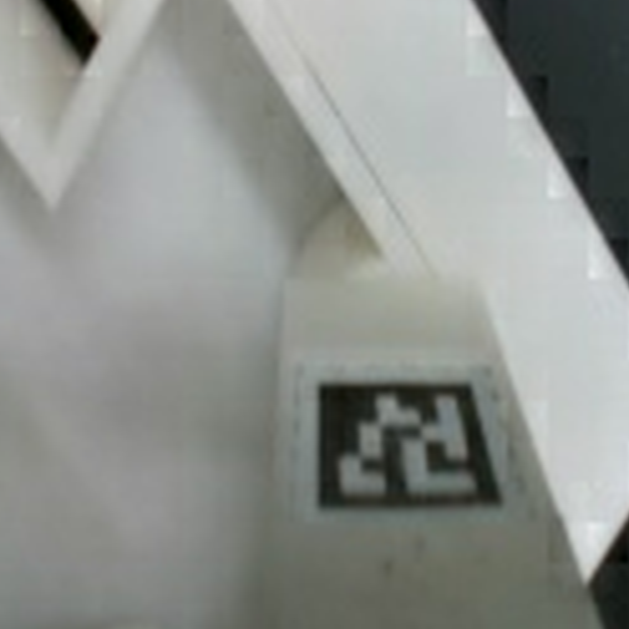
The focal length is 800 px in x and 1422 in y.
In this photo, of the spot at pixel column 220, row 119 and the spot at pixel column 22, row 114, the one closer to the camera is the spot at pixel column 22, row 114.
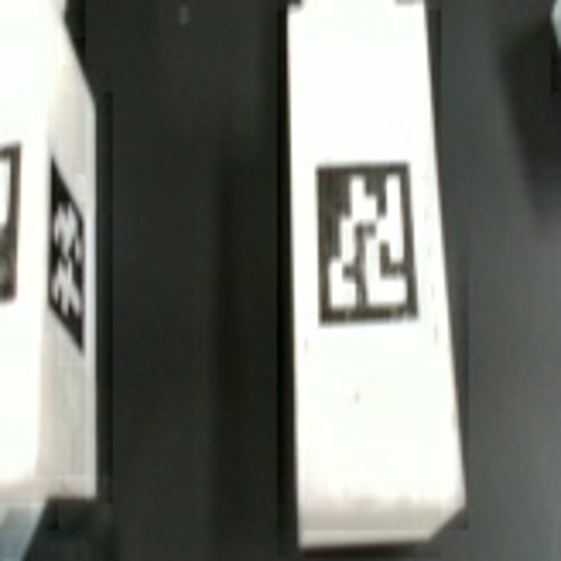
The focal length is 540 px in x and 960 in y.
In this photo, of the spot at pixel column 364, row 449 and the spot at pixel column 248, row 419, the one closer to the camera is the spot at pixel column 364, row 449.
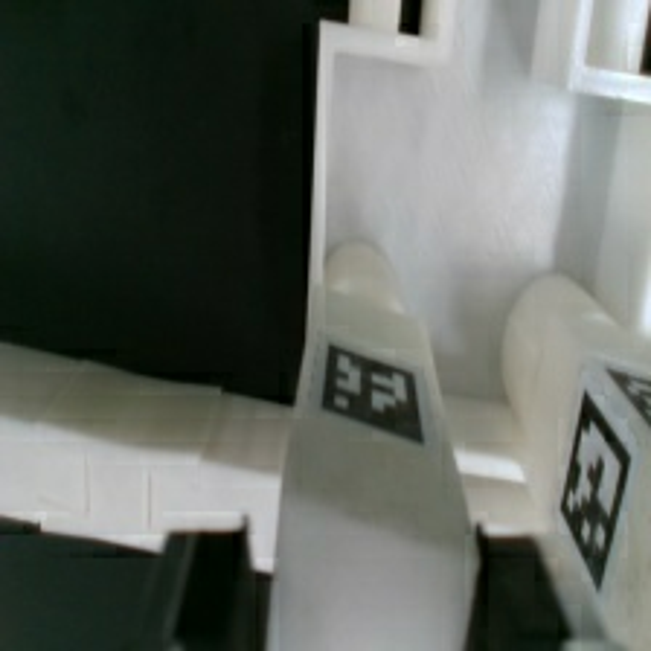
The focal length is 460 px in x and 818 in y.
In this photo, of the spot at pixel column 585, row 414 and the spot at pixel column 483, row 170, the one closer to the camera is the spot at pixel column 585, row 414.
